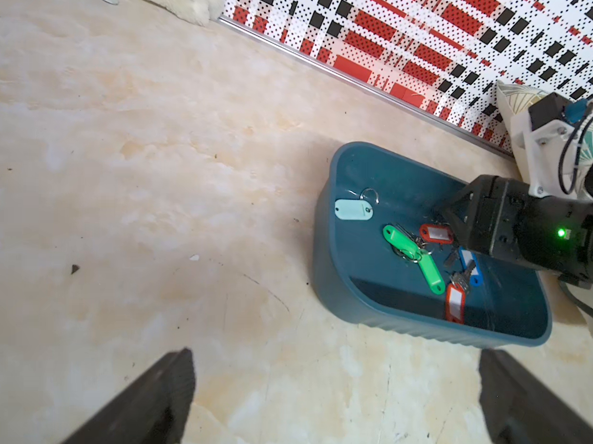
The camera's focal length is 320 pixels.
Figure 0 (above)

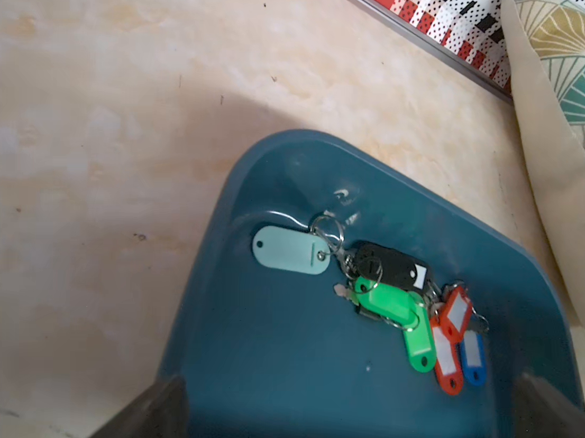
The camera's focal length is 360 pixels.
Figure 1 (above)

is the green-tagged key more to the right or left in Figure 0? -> right
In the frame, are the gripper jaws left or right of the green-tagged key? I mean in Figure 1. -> left
